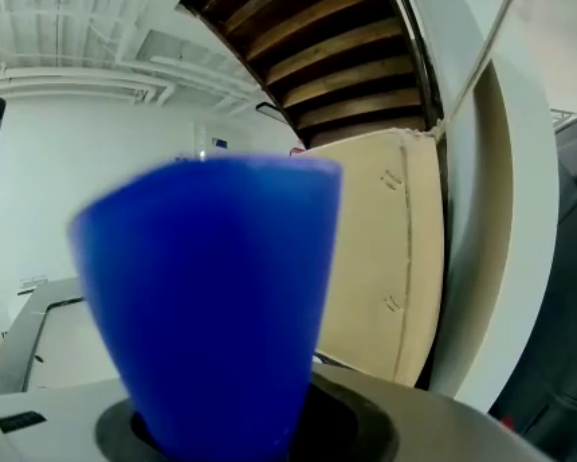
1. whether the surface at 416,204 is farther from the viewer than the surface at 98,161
no
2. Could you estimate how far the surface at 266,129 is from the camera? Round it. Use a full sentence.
Looking through the camera, the surface at 266,129 is about 337 cm away.
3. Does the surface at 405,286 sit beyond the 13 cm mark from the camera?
yes
